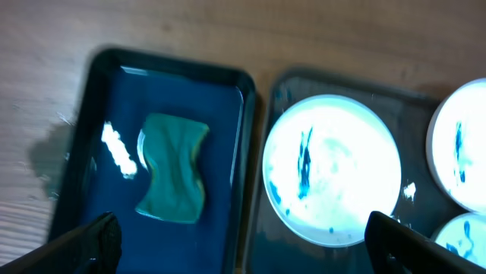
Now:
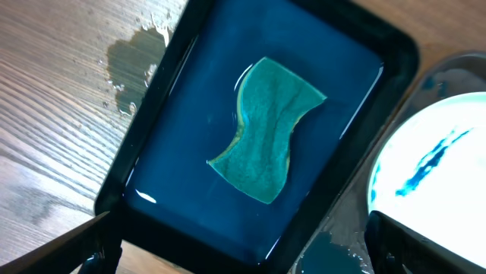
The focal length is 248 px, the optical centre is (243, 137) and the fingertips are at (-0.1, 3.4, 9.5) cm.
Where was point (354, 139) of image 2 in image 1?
[243, 146]
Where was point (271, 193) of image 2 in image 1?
[193, 212]
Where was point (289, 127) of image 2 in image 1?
[186, 155]
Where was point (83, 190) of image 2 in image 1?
out of view
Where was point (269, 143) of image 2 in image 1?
[177, 173]
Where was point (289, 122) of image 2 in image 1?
[185, 152]
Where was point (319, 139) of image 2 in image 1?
[220, 158]
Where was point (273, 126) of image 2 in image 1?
[176, 159]
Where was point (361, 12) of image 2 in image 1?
[203, 66]
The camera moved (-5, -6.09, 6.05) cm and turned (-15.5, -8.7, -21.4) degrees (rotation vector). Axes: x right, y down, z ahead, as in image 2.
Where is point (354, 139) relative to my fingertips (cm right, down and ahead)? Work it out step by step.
Same point in image 1: (243, 146)
Lens distortion: small
Corrected for the turn = (243, 146) rotated by (15.5, 8.7, 21.4) degrees = (290, 86)
Parallax in x = 290 - 354 = -64 px
Pixels from centre = 290 - 243 = 47 px
Depth = (focal length × move right - pixels from centre × move ahead) / parallax = (248 × (-5) - 47 × 6.05) / (-64) = (-1240 - 284.35) / (-64) = -1524.35 / (-64) = 23.8 cm
Right of the camera = (x - centre x) × depth / focal length = (354 - 243) × 23.8 / 248 = 10.7 cm
Down from the camera = (y - centre y) × depth / focal length = (139 - 137) × 23.8 / 248 = 0.2 cm
From the fingertips = (right, down, depth) - fingertips = (10.7, 0.2, 23.8) - (-0.1, 3.4, 9.5) = (10.8, -3.2, 14.3) cm
Would the fingertips close on that exact spot? no
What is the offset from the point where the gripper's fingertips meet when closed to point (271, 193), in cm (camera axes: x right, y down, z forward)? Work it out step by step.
Same point in image 1: (193, 212)
Lens distortion: small
Corrected for the turn = (193, 212) rotated by (15.5, 8.7, 21.4) degrees = (221, 128)
Parallax in y = 128 - 193 = -65 px
Pixels from centre = 128 - 137 = -9 px
Depth = (focal length × move down - pixels from centre × move ahead) / parallax = (248 × (-6.09) - (-9) × 6.05) / (-65) = (-1510.32 - (-54.45)) / (-65) = -1455.87 / (-65) = 22.4 cm
Right of the camera = (x - centre x) × depth / focal length = (271 - 243) × 22.4 / 248 = 2.5 cm
Down from the camera = (y - centre y) × depth / focal length = (193 - 137) × 22.4 / 248 = 5.1 cm
From the fingertips = (right, down, depth) - fingertips = (2.5, 5.1, 22.4) - (-0.1, 3.4, 9.5) = (2.6, 1.7, 12.9) cm
Would the fingertips close on that exact spot? no
